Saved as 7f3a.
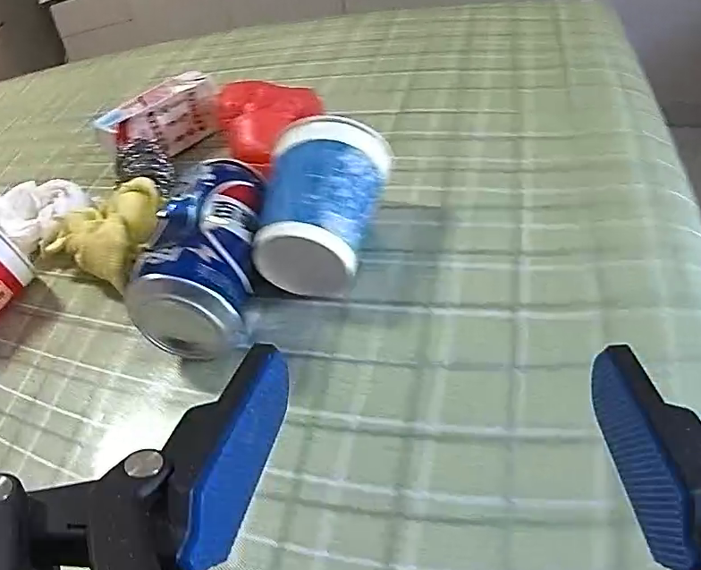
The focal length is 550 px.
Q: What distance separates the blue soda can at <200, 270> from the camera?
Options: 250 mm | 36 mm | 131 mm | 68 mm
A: 250 mm
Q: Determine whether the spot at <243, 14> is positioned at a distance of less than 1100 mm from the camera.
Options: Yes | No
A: No
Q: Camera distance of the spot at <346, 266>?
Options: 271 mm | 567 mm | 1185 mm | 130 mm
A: 271 mm
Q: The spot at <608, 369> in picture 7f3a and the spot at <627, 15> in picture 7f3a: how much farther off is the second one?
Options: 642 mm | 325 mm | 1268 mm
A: 1268 mm
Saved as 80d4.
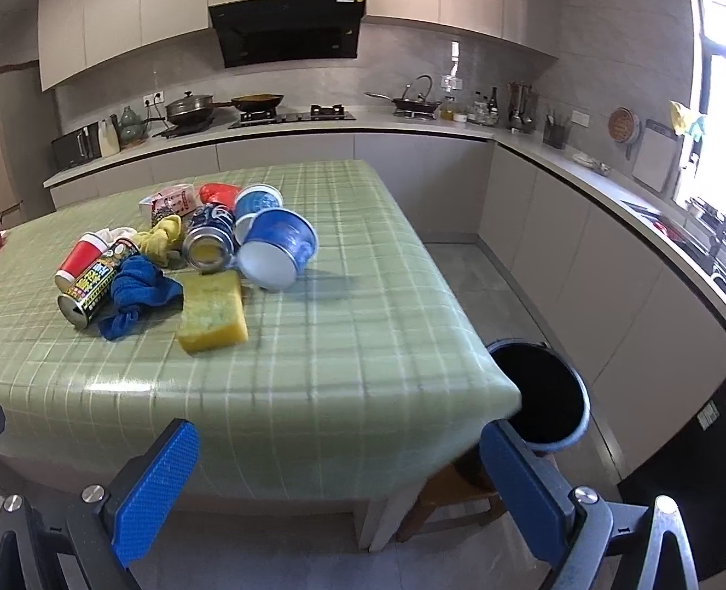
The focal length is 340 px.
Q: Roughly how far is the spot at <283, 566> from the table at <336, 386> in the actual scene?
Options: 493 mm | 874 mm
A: 874 mm
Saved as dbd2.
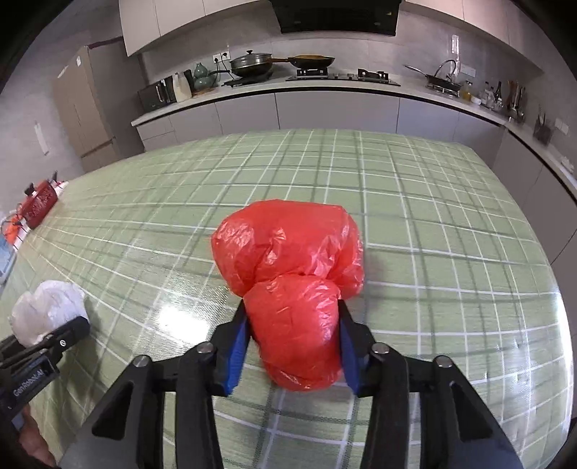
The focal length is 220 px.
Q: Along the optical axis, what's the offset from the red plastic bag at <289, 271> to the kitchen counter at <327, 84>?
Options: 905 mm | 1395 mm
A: 905 mm
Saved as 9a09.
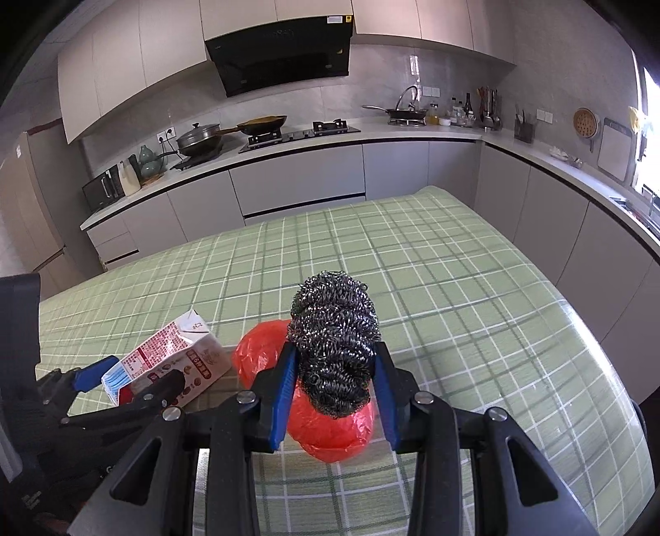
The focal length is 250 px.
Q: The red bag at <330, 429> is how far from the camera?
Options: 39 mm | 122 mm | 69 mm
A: 122 mm
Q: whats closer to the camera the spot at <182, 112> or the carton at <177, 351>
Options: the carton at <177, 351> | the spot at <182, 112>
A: the carton at <177, 351>
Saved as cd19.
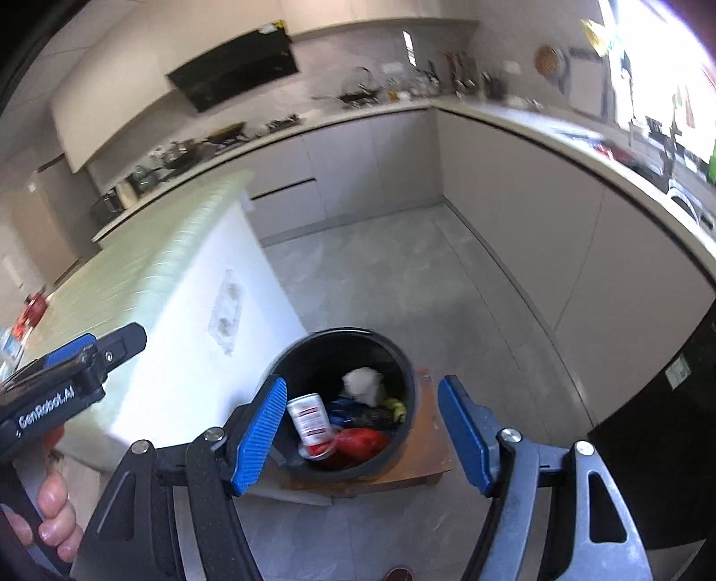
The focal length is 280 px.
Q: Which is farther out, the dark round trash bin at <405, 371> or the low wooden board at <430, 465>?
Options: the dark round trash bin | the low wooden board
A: the low wooden board
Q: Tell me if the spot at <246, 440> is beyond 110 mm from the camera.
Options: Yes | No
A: No
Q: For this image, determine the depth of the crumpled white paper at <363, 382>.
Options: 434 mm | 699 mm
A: 434 mm
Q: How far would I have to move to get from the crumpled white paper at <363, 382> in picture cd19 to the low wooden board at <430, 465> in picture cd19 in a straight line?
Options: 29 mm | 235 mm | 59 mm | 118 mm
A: 235 mm
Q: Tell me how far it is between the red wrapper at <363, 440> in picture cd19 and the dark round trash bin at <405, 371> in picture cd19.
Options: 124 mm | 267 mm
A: 124 mm
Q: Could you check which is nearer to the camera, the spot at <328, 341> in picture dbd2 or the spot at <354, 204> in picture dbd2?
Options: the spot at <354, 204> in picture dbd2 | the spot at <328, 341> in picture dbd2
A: the spot at <328, 341> in picture dbd2
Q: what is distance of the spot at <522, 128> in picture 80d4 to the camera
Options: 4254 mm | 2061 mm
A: 2061 mm
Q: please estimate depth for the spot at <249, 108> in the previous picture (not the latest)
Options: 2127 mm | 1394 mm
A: 1394 mm
